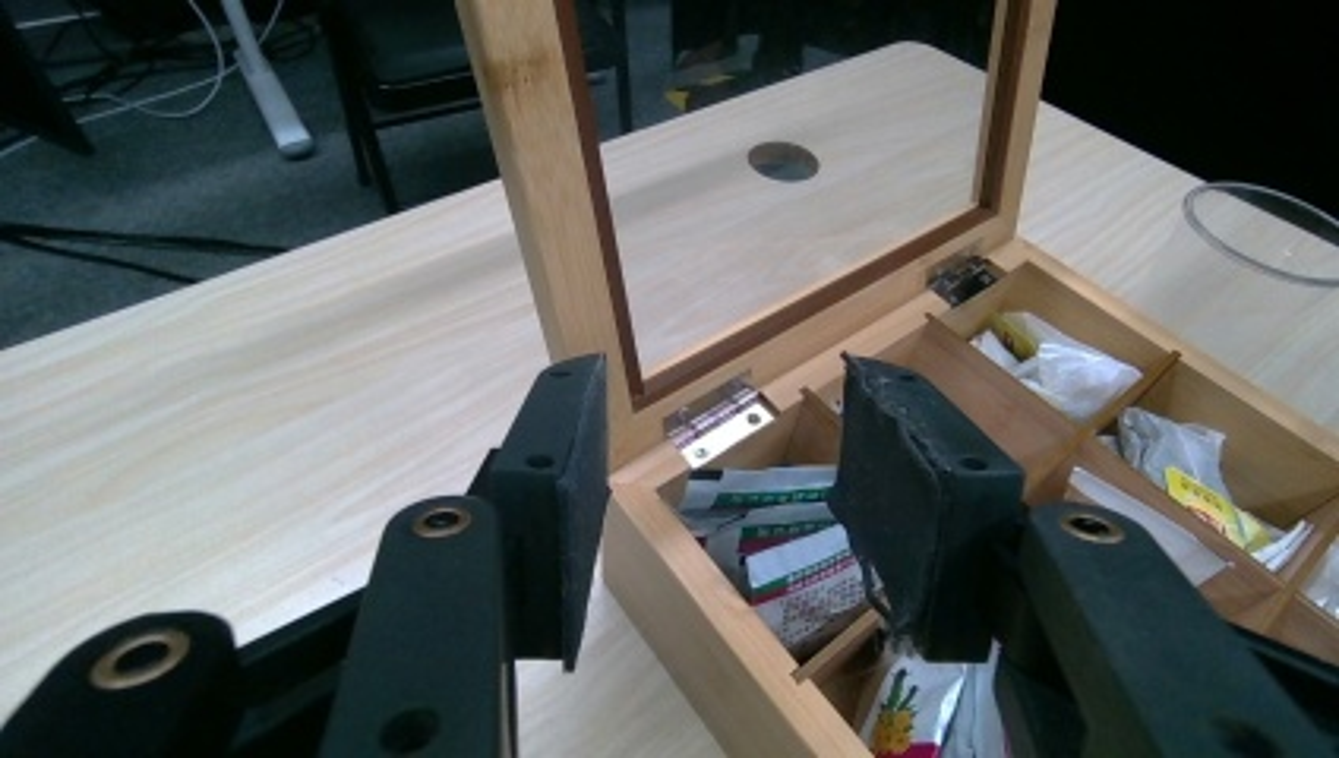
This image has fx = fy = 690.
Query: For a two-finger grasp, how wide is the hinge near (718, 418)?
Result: 1.7 cm or so.
